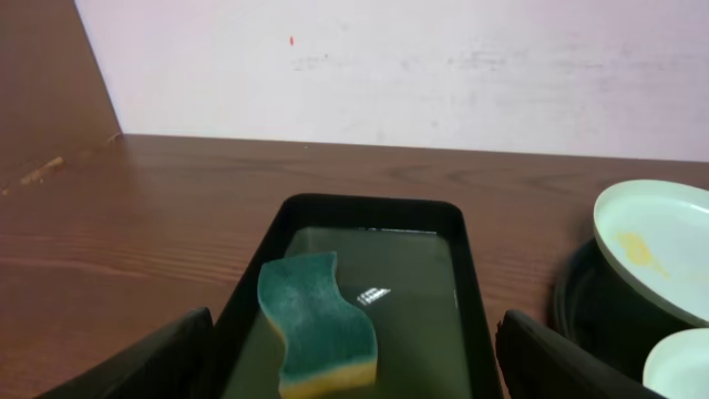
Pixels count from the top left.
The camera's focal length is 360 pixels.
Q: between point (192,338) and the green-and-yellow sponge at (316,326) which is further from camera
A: The green-and-yellow sponge at (316,326).
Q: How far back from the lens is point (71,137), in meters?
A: 0.559 meters.
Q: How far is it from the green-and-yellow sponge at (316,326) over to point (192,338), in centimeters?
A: 18.3 centimeters.
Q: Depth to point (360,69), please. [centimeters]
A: 53.8 centimeters.
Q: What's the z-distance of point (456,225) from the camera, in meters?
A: 0.363 meters.
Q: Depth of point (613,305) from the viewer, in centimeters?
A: 30.1 centimeters.
